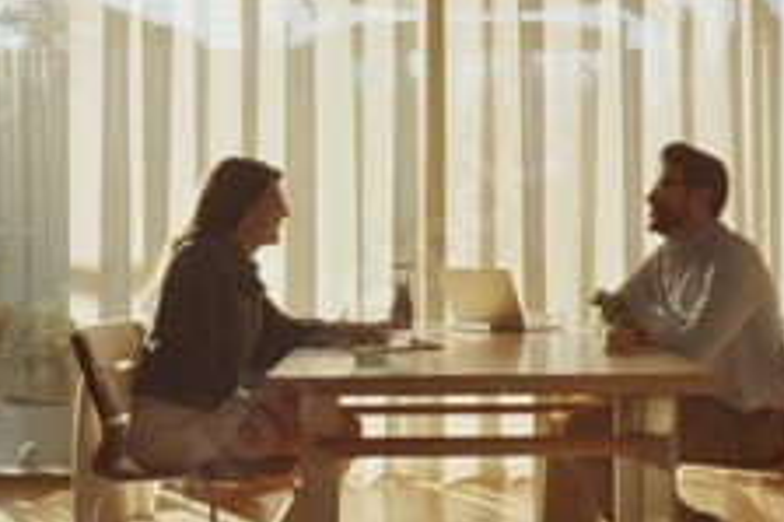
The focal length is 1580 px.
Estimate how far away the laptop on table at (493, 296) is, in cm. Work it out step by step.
Endpoints: (447, 317), (560, 318)
True size ≈ 31.5 cm
Size in pixels = √((560 − 447)² + (318 − 317)²) = 113 px
Depth = focal length × true size / size in pixels = 1580 × 31.5 / 113 = 440.4 cm
